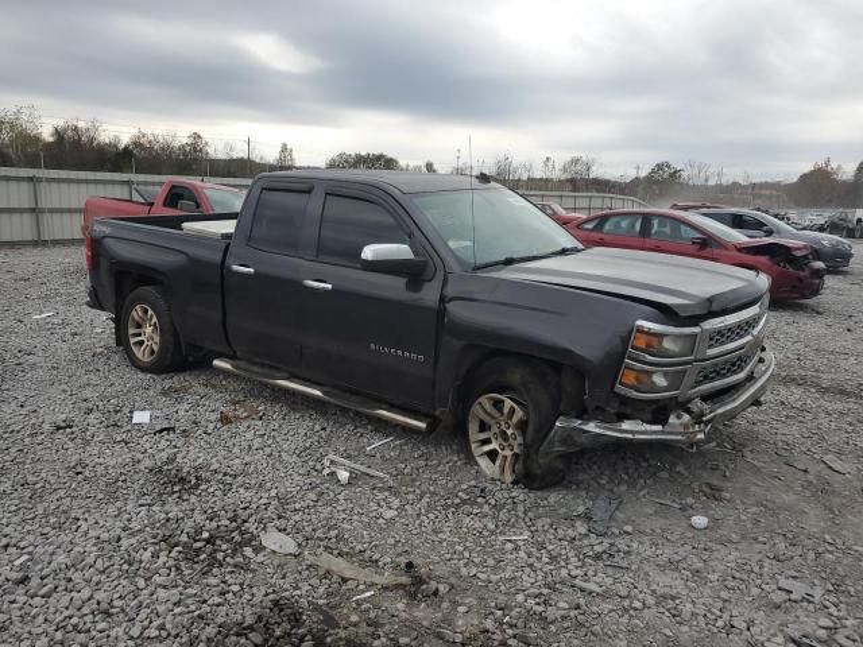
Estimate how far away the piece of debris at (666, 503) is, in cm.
415.6
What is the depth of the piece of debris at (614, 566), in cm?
352.1
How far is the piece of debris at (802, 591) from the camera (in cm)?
330.7
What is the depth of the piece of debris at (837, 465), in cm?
469.9
